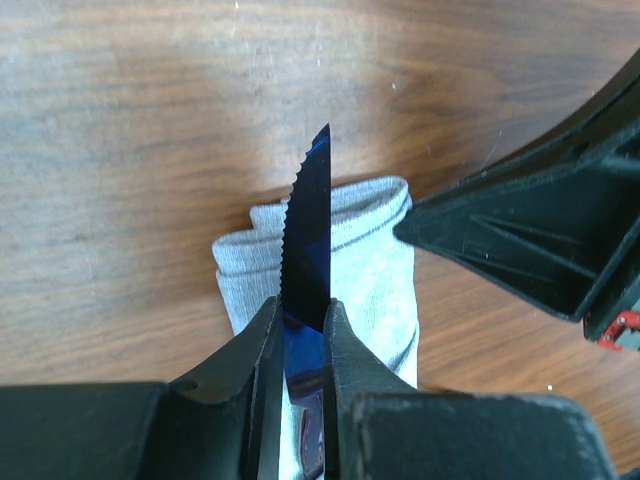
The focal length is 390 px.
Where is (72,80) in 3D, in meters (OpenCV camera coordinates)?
(-0.087, -0.056, 0.131)

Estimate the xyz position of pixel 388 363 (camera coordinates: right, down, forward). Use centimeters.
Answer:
(3.2, 6.1, 19.9)

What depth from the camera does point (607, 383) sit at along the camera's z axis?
1.044 ft

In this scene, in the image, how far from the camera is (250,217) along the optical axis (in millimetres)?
169

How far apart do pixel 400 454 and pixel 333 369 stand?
5.4 cm

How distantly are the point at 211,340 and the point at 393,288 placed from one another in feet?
0.293

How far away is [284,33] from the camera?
5.84 inches

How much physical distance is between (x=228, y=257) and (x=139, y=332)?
54 mm

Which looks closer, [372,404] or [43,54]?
[372,404]

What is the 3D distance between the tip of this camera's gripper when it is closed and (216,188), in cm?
6.1

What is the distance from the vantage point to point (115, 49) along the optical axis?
132mm

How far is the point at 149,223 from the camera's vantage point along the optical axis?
15.6 cm

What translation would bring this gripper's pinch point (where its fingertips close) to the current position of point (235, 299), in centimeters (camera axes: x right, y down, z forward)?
(-3.1, 0.0, 1.9)

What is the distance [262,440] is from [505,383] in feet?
0.805

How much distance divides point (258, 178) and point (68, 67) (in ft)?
0.246

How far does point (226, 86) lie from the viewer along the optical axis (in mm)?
148

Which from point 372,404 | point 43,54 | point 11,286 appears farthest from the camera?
point 11,286

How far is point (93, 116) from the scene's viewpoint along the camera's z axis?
0.450 ft

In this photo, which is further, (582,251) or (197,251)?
(197,251)

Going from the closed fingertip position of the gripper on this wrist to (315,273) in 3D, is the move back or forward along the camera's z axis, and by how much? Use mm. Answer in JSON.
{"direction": "back", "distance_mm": 18}

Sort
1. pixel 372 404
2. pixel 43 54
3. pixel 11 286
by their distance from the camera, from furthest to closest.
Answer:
pixel 11 286 → pixel 43 54 → pixel 372 404

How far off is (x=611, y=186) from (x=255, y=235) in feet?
0.423

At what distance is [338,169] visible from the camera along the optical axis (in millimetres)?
175

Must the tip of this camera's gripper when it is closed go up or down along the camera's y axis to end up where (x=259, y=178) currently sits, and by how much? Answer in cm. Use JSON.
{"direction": "up", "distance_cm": 5.2}

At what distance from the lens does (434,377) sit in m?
0.244

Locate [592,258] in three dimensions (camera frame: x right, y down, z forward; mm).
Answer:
(95, 5, 138)

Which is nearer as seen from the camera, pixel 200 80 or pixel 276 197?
pixel 200 80
